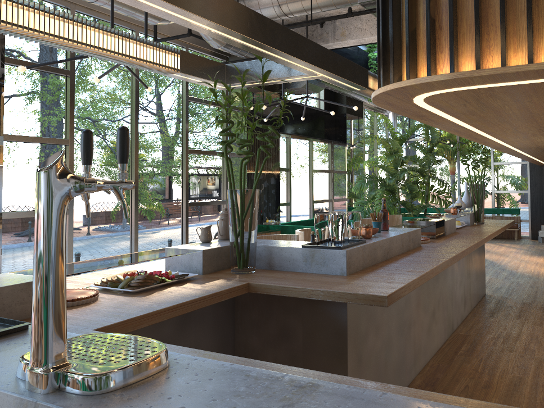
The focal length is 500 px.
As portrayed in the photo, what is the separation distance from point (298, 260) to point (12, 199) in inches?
151

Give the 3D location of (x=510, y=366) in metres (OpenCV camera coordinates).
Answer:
(2.06, 1.41, 4.24)

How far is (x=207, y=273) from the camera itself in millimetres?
3186

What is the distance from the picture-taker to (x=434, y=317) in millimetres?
4611

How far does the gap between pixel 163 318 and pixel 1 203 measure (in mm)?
3491

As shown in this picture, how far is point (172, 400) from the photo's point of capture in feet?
3.21

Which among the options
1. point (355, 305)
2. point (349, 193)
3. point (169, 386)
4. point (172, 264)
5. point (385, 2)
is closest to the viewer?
point (169, 386)

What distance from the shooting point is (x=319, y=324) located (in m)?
3.09

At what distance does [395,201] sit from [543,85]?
9.25 metres

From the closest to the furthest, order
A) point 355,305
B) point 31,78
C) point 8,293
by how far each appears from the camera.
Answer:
point 8,293
point 355,305
point 31,78

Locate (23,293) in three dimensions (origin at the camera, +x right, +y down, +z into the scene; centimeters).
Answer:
(-102, 36, 223)

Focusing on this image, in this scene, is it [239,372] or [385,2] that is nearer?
[239,372]

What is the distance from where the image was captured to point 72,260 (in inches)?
244

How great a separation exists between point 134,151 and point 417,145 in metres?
6.87

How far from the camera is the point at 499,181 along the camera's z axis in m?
13.7

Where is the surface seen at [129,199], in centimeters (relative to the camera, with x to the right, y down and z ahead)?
(-189, -7, 693)

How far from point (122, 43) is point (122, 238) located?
4.38 m

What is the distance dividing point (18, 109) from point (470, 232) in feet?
16.6

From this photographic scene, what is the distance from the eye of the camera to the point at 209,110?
27.0ft

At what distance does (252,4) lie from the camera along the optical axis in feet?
18.4

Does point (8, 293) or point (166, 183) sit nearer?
point (8, 293)

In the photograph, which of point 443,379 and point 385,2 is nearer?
point 385,2

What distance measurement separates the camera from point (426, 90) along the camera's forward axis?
2221 mm
